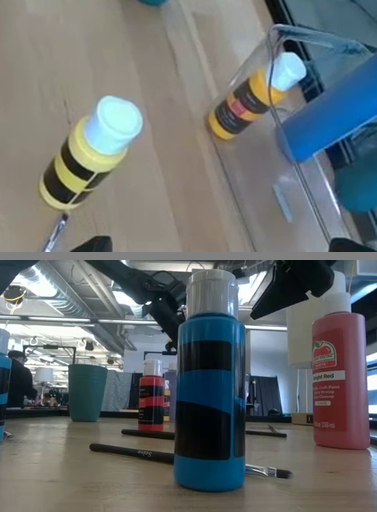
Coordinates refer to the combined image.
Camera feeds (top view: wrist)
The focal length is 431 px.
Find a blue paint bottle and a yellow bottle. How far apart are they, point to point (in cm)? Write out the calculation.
Blue paint bottle: pixel (355, 97), depth ~ 39.6 cm
Yellow bottle: pixel (91, 153), depth ~ 24.3 cm
Difference in the image plane ~ 21.9 cm
Depth difference = 39.6 - 24.3 = 15.3 cm
Straight-line distance = sqrt(difference in the image plane**2 + depth difference**2) = sqrt(21.9**2 + 15.3**2) = 26.7 cm
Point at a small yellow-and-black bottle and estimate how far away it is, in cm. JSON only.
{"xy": [253, 99], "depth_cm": 37.2}
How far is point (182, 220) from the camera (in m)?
0.352
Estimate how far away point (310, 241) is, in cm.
42.8
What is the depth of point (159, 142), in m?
0.375
